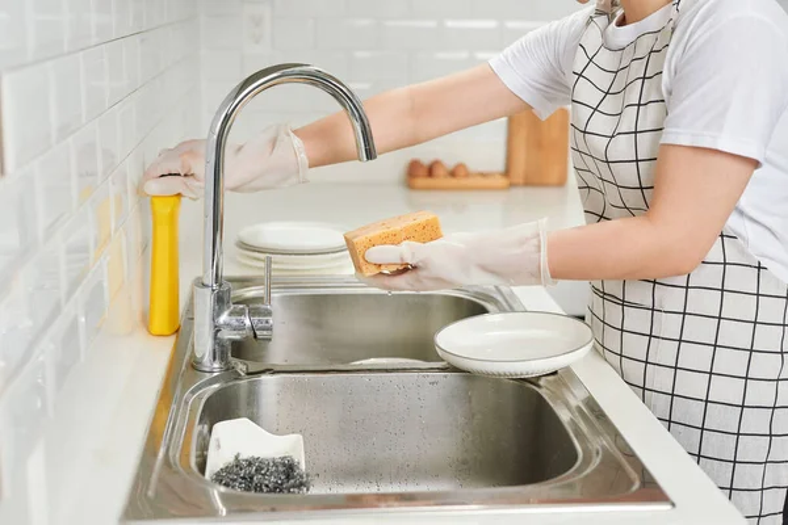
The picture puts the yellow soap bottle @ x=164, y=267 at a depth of 2.12 m.
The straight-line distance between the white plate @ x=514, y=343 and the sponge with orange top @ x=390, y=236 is 0.24 m.
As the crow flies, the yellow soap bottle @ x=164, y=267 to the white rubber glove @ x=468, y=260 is 0.42 m.
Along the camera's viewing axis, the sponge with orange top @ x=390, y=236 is 2.04 m out.
